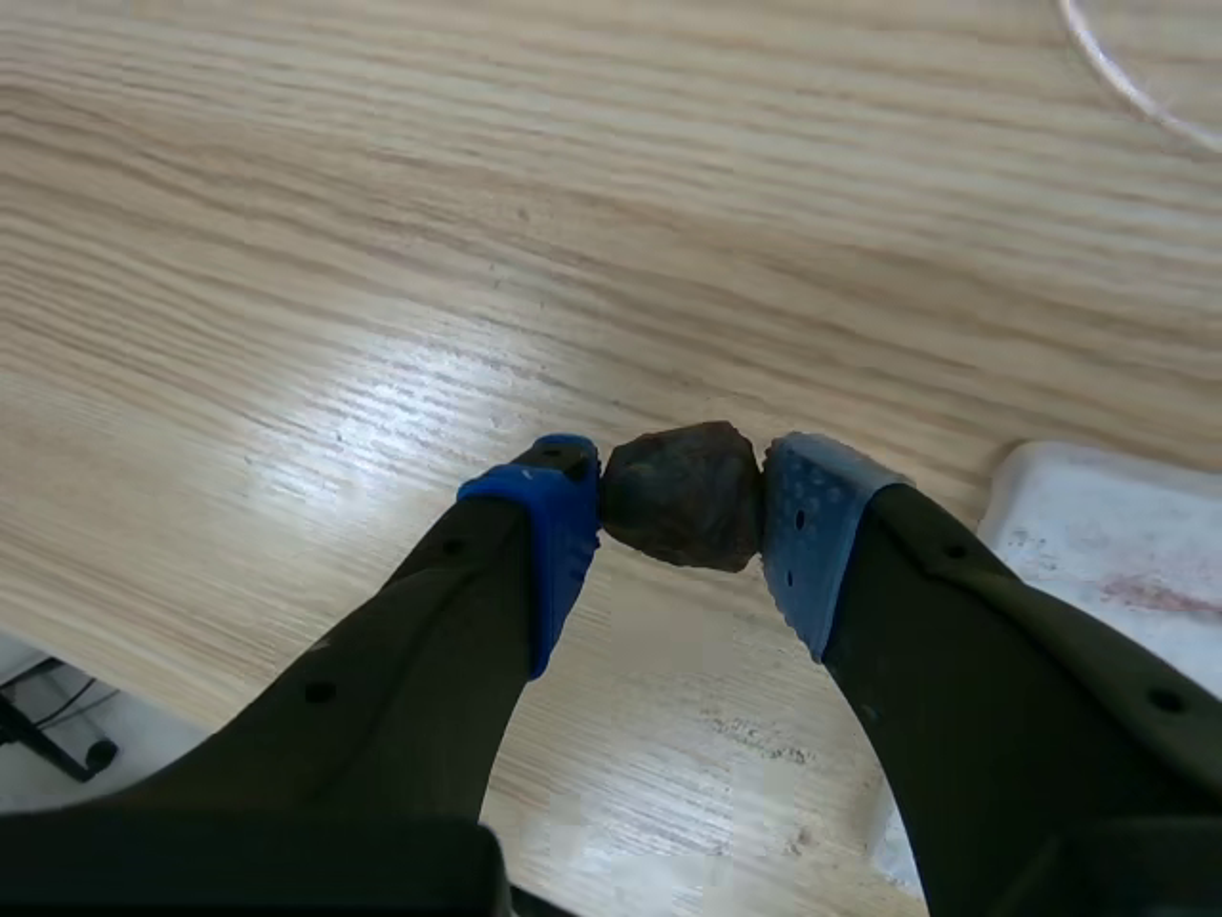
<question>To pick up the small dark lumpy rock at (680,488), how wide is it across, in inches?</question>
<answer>The span of the small dark lumpy rock at (680,488) from edge to edge is 1 inch.</answer>
